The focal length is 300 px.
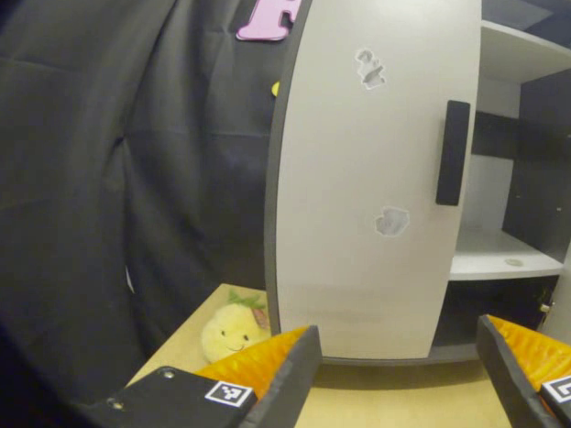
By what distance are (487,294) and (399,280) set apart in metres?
0.420

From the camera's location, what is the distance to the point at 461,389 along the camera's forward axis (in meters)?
0.483

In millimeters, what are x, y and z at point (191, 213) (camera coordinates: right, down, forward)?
(-370, 5, 1096)

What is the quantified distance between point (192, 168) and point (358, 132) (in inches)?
31.62

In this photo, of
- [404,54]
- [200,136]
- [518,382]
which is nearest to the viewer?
[518,382]

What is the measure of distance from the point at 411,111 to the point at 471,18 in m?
0.217

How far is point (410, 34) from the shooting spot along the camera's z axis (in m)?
0.324

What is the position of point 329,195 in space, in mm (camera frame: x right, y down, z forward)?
(63, -30, 419)

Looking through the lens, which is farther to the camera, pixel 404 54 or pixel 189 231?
pixel 189 231

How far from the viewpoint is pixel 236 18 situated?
0.904m

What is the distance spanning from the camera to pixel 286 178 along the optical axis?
425 millimetres

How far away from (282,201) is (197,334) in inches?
22.25

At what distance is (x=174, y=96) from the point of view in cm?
98.7

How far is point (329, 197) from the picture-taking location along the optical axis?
420 millimetres

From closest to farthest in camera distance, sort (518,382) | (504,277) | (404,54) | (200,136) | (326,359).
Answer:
(518,382), (404,54), (504,277), (326,359), (200,136)

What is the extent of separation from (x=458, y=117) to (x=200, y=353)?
78.4cm

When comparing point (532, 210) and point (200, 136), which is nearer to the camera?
point (532, 210)

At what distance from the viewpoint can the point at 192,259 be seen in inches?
45.67

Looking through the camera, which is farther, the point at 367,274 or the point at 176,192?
the point at 176,192

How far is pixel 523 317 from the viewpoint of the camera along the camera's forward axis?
482 millimetres

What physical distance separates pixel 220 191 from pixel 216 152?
0.154 m

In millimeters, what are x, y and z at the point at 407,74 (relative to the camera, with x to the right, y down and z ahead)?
(160, -226, 344)

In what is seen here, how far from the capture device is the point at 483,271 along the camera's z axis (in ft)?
1.392
